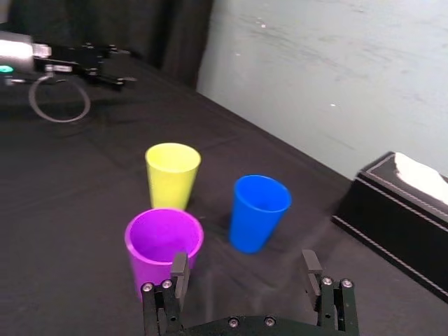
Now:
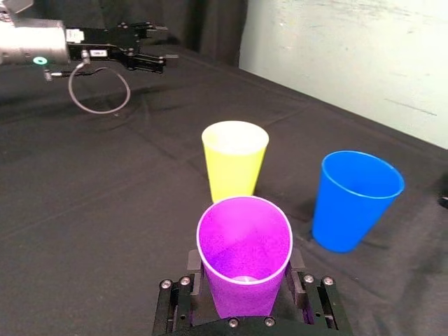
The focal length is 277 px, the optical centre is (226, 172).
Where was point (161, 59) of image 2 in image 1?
[120, 81]
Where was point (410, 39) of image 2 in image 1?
[337, 86]
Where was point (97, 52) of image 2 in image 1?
[62, 68]
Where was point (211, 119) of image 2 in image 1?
[161, 136]
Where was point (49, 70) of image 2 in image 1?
[12, 76]
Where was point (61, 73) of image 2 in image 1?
[24, 80]
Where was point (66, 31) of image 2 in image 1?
[34, 45]
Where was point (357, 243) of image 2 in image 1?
[261, 247]
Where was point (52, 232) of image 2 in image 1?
[5, 225]
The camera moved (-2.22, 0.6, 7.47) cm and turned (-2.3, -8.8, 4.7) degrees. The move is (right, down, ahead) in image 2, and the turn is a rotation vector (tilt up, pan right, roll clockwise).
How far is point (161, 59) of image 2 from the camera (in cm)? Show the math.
Match in image 1: (120, 81)
Lens distortion: small
Without the rotation = (120, 81) rotated by (2.3, 8.8, -4.7) degrees = (158, 80)
Parallax in y = 80 - 59 = 21 px
Pixels from centre = 80 - 172 = -92 px
Depth = (focal length × move down - pixels from centre × move ahead) / parallax = (277 × 0.6 - (-92) × 7.47) / 21 = (166.2 - (-687.24)) / 21 = 853.44 / 21 = 40.6 cm
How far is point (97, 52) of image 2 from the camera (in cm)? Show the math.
Match in image 1: (62, 68)
Lens distortion: small
Without the rotation = (62, 68) rotated by (2.3, 8.8, -4.7) degrees = (106, 75)
Parallax in y = 75 - 52 = 23 px
Pixels from centre = 75 - 172 = -97 px
Depth = (focal length × move down - pixels from centre × move ahead) / parallax = (277 × 0.6 - (-97) × 7.47) / 23 = (166.2 - (-724.59)) / 23 = 890.79 / 23 = 38.7 cm
